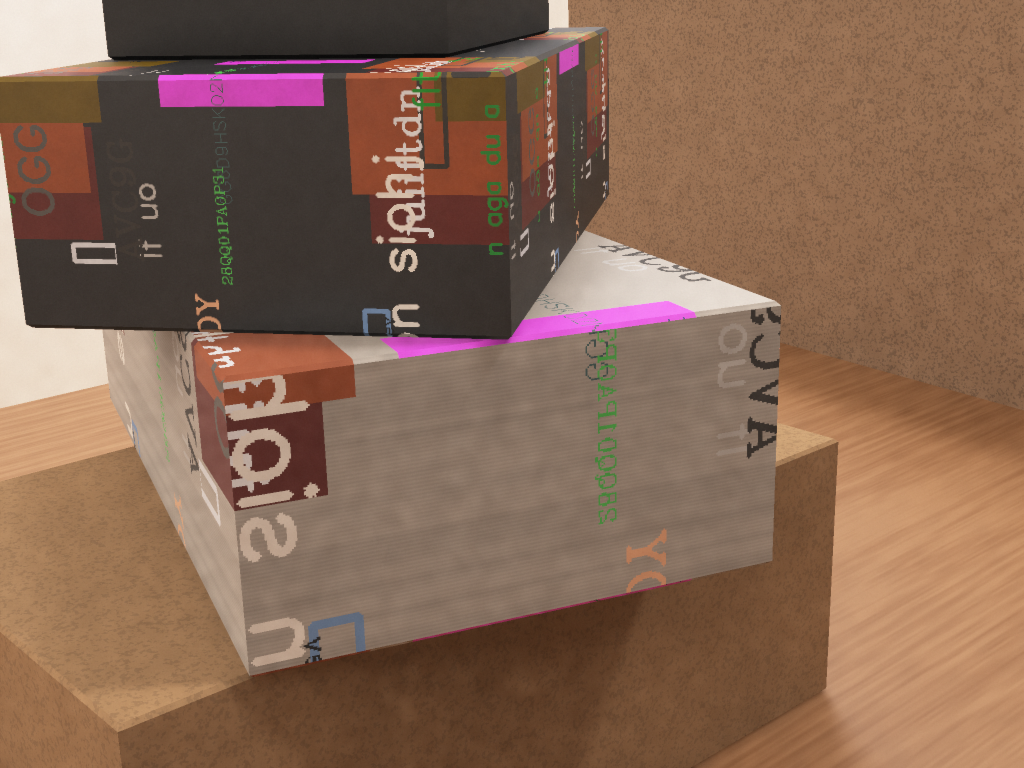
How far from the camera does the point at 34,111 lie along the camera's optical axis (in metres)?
0.23

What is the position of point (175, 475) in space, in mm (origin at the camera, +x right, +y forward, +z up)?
(-67, 272, -18)

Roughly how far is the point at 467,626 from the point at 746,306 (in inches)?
2.96

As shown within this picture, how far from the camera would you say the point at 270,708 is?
0.753 ft

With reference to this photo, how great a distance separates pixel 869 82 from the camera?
58.8cm

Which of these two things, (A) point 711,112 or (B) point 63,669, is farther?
(A) point 711,112

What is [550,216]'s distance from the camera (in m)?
0.26

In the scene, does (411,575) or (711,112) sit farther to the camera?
(711,112)

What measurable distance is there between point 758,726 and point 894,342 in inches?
12.28

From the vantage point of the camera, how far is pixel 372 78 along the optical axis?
0.706 feet

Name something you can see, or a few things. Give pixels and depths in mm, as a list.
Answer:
- box (463, 459): 228 mm

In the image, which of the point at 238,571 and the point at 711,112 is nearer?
the point at 238,571

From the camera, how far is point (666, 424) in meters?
0.24

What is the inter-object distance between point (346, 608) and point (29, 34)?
8.752ft

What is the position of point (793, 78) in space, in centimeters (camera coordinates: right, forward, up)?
(12.9, 62.3, 14.0)

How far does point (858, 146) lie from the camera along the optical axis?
0.60 m

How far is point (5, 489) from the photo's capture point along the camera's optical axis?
30.9 centimetres

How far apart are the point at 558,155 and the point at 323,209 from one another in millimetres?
62
